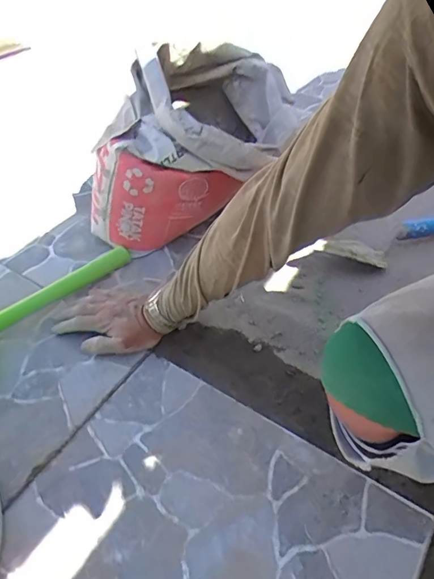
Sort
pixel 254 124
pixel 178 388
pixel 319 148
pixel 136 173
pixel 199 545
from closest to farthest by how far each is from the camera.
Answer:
1. pixel 319 148
2. pixel 199 545
3. pixel 178 388
4. pixel 136 173
5. pixel 254 124

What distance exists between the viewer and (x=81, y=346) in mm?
650

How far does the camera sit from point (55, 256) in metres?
0.789

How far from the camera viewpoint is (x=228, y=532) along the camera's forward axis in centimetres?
48.7

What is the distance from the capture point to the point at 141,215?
0.727 meters

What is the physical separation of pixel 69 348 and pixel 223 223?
1.059ft

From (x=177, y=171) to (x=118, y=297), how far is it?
21.1cm

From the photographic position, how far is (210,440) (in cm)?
56.2

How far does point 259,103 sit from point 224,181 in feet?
0.558

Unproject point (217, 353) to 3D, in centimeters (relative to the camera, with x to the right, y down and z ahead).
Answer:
(0.0, 9.3, 65.1)

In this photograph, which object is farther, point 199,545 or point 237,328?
point 237,328

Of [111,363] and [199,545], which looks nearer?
[199,545]

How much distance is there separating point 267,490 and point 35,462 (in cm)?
28.1

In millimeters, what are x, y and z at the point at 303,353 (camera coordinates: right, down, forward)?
(125, 93, 652)

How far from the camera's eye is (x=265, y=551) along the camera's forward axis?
0.476m

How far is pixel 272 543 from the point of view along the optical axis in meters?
0.480

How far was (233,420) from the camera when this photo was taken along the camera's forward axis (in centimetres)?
58.0

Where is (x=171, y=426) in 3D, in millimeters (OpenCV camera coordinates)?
(-58, 175, 576)

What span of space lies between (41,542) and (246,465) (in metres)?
0.240

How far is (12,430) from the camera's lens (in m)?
0.580

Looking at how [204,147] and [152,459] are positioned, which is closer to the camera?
[152,459]

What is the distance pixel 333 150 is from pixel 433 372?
0.193m

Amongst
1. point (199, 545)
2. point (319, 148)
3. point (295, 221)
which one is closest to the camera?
point (319, 148)
